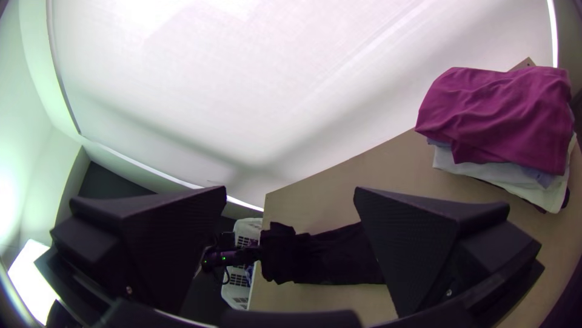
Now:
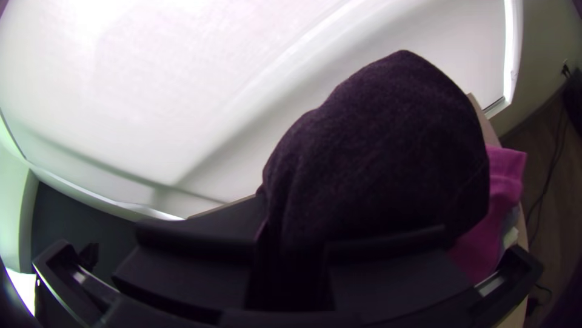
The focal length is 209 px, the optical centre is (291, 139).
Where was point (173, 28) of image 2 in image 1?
out of view
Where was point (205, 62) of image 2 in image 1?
[353, 13]
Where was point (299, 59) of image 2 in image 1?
[421, 22]
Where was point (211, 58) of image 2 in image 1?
[360, 11]
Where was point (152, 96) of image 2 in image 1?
[290, 42]
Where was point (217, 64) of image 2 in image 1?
[363, 17]
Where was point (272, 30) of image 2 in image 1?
out of view
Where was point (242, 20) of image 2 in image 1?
out of view
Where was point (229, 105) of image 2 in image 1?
[362, 57]
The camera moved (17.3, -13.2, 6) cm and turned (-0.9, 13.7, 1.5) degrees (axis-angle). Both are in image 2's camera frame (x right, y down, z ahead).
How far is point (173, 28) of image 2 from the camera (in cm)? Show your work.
Match in image 1: out of view, so can't triangulate
Depth ≈ 24.1 cm
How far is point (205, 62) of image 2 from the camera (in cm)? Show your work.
Match in image 1: (353, 13)
Lens distortion: too large to triangulate
Depth ≈ 30.4 cm
